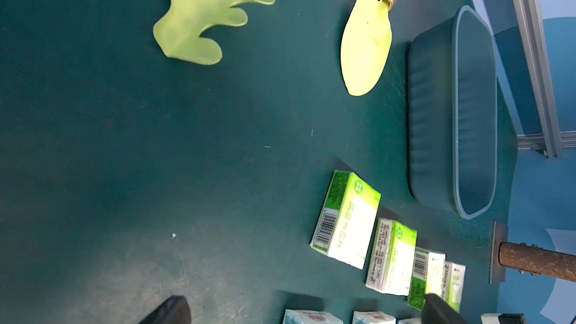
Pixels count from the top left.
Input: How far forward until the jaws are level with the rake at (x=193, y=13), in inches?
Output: 4.3 in in the pointing direction.
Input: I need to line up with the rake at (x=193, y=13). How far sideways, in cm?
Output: From here, 6.9 cm to the left.
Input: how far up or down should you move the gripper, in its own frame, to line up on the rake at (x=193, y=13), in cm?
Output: Move 9.5 cm up.
